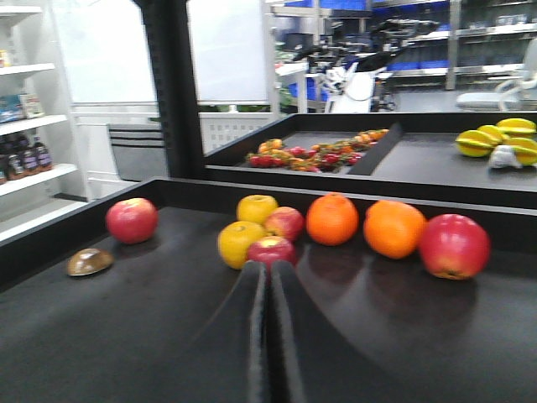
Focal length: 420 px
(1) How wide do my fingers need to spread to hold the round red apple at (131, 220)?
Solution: approximately 94 millimeters
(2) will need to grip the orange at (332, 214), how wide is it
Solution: approximately 95 millimeters
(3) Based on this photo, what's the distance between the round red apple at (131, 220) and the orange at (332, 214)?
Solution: approximately 380 millimeters
